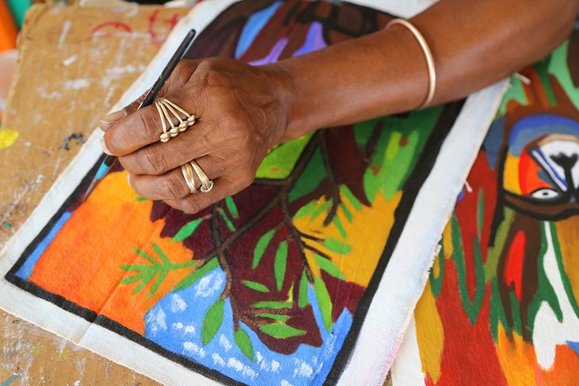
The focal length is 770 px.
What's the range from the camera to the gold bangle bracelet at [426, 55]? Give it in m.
Close to 0.538 metres.
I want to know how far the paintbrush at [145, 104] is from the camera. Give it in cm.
Estimated at 45.2 centimetres.
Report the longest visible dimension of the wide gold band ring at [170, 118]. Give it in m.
I'd put the wide gold band ring at [170, 118] at 0.023 metres.
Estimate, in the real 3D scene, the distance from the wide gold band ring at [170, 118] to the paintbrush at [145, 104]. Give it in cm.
2.4 centimetres
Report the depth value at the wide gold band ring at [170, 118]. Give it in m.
Close to 0.439 metres.
